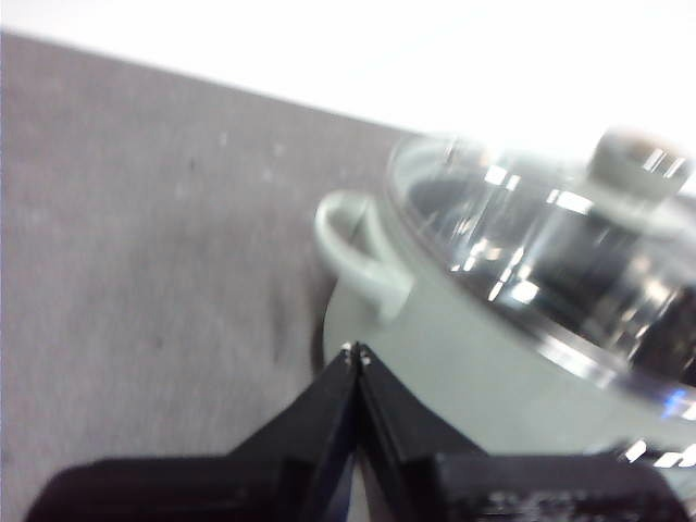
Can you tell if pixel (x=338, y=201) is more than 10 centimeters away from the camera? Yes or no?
Yes
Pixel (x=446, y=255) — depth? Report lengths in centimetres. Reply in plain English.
About 21.7 centimeters from the camera.
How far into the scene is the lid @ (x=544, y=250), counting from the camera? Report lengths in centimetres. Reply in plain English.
It's 36.3 centimeters away.
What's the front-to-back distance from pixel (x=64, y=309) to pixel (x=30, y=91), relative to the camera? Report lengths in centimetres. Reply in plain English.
22.9 centimeters behind.
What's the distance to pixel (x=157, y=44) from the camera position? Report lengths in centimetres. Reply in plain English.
It's 70.0 centimeters away.
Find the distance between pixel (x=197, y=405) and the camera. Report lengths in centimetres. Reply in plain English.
The camera is 28.7 centimeters from pixel (x=197, y=405).
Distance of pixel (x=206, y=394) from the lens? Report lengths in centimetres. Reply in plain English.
Roughly 29.4 centimeters from the viewpoint.
